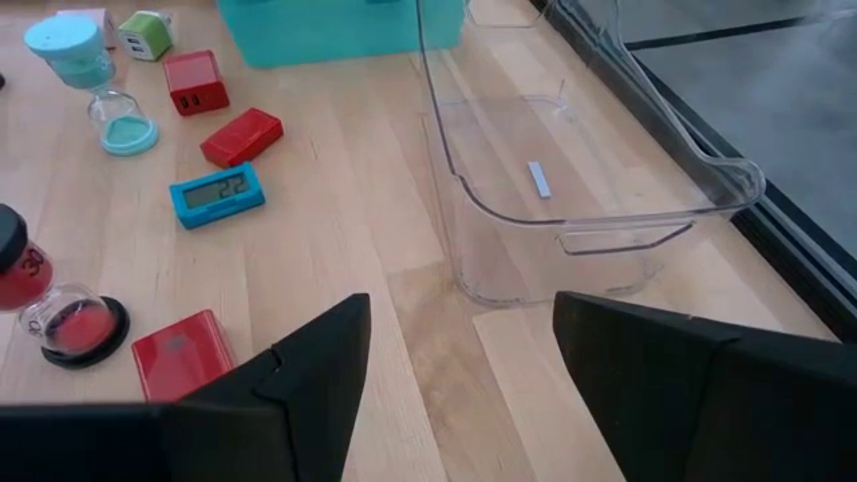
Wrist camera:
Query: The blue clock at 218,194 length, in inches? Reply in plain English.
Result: Physically, the blue clock at 218,194 is about 2.5 inches in length.
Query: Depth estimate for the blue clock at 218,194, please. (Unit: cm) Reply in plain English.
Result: The z-distance from the camera to the blue clock at 218,194 is 33.3 centimetres.
